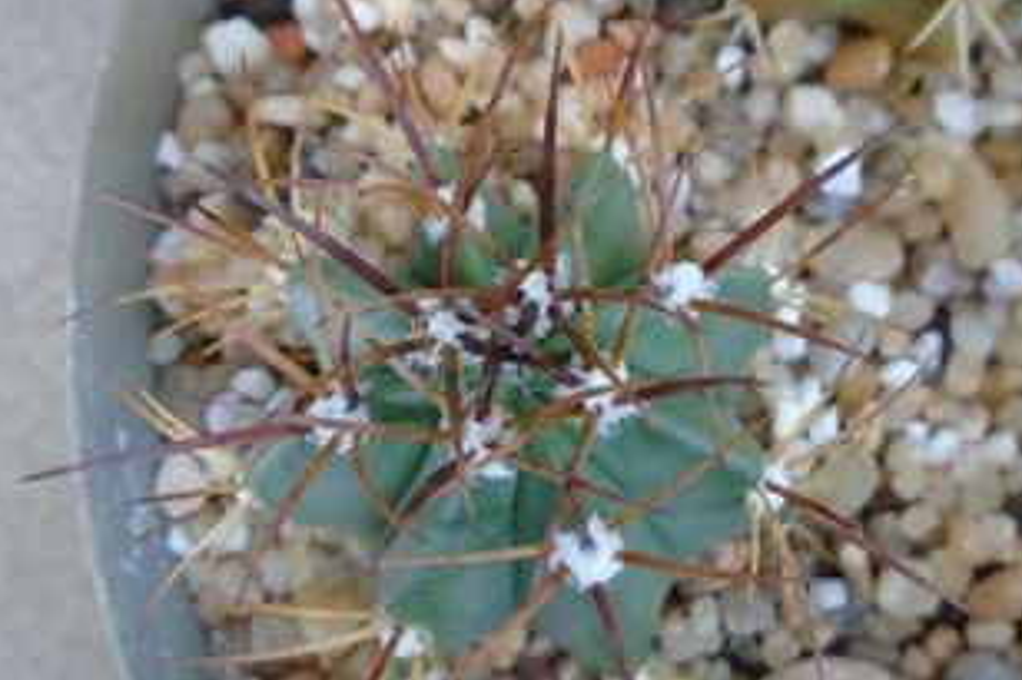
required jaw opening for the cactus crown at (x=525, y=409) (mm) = 49
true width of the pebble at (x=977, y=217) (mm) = 7
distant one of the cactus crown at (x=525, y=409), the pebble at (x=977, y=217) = pebble
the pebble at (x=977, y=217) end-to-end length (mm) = 12
